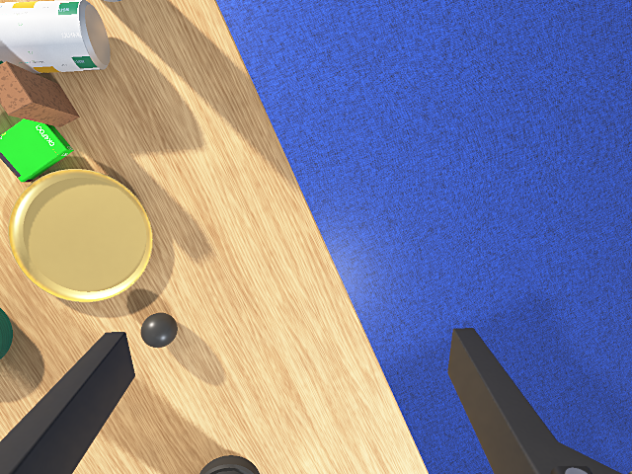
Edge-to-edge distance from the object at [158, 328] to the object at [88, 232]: 4.2 centimetres
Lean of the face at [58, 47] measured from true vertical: 55°
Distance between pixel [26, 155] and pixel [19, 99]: 9.9 centimetres
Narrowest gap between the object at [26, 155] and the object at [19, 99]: 0.5 centimetres
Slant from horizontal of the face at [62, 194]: 0°
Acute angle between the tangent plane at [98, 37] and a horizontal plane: 90°
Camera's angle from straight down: 11°
